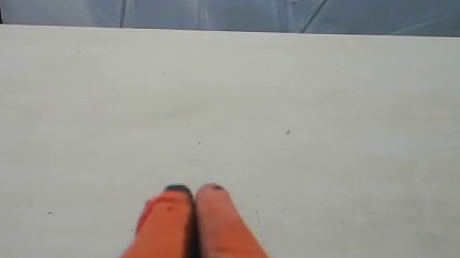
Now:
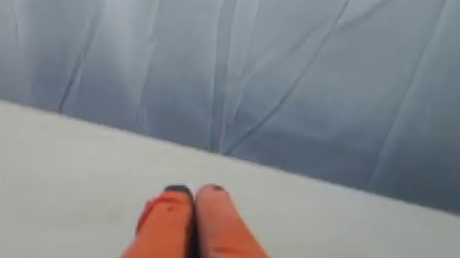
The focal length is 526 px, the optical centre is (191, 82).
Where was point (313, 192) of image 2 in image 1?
[398, 47]
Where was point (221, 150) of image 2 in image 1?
[293, 30]
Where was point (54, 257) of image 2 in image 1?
[141, 151]
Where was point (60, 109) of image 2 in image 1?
[121, 24]
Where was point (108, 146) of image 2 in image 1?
[173, 45]
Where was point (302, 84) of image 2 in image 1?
out of view
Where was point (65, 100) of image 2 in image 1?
[124, 14]
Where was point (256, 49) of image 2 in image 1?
out of view
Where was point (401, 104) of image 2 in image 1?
out of view
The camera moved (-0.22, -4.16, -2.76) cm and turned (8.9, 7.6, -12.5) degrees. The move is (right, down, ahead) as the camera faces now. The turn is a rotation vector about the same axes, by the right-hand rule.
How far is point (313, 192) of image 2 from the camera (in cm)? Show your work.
In image 1: (398, 47)
Lens distortion: small
Corrected for the turn = (398, 47) rotated by (-8.9, -7.6, 12.5) degrees = (316, 165)
Disparity in y = 165 − 192 = -27 px
Pixels from centre = 165 − 82 = 83 px
Depth = (focal length × move down − pixels from centre × move ahead) / disparity = (526 × (-4.16) − 83 × (-2.76)) / (-27) = (-2188.16 − (-229.08)) / (-27) = -1959.08 / (-27) = 72.6 cm
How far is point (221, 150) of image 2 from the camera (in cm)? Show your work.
In image 1: (293, 30)
Lens distortion: small
Corrected for the turn = (293, 30) rotated by (-8.9, -7.6, 12.5) degrees = (222, 127)
Disparity in y = 127 − 150 = -23 px
Pixels from centre = 127 − 82 = 45 px
Depth = (focal length × move down − pixels from centre × move ahead) / disparity = (526 × (-4.16) − 45 × (-2.76)) / (-23) = (-2188.16 − (-124.2)) / (-23) = -2063.96 / (-23) = 89.7 cm
